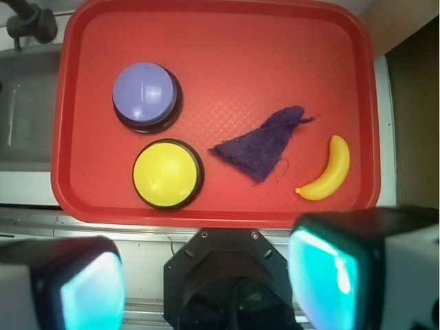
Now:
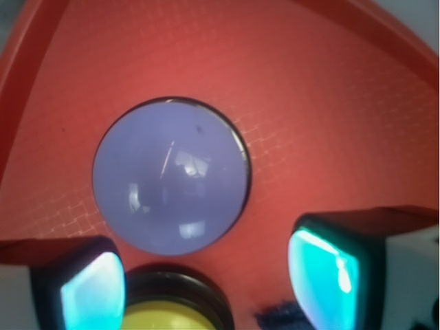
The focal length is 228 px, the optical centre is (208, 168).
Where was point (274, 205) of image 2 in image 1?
[199, 98]
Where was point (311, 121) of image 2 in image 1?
[201, 57]
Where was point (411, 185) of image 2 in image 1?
[267, 66]
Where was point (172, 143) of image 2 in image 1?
[139, 76]
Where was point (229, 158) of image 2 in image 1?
[162, 74]
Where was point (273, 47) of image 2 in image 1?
[173, 33]
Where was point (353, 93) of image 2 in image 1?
[217, 38]
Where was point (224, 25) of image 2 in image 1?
[148, 33]
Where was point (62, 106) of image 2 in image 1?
[92, 91]
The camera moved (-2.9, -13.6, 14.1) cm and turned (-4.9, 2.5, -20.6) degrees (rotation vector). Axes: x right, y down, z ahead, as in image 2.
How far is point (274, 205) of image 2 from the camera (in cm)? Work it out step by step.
Match in image 1: (199, 98)
Lens distortion: small
With the camera's turn undone = (199, 98) rotated by (4.9, -2.5, 20.6) degrees = (218, 76)
Shift in y = 76 - 205 = -129 px
Pixels from centre = 76 - 168 = -92 px
Depth = (focal length * move down - pixels from centre * move ahead) / shift = (228 * (-13.6) - (-92) * 14.1) / (-129) = (-3100.8 - (-1297.2)) / (-129) = -1803.6 / (-129) = 14.0 cm
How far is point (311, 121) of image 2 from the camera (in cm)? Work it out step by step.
Match in image 1: (201, 57)
Lens distortion: small
With the camera's turn undone = (201, 57) rotated by (4.9, -2.5, 20.6) degrees = (236, 35)
Shift in y = 35 - 121 = -86 px
Pixels from centre = 35 - 168 = -133 px
Depth = (focal length * move down - pixels from centre * move ahead) / shift = (228 * (-13.6) - (-133) * 14.1) / (-86) = (-3100.8 - (-1875.3)) / (-86) = -1225.5 / (-86) = 14.2 cm
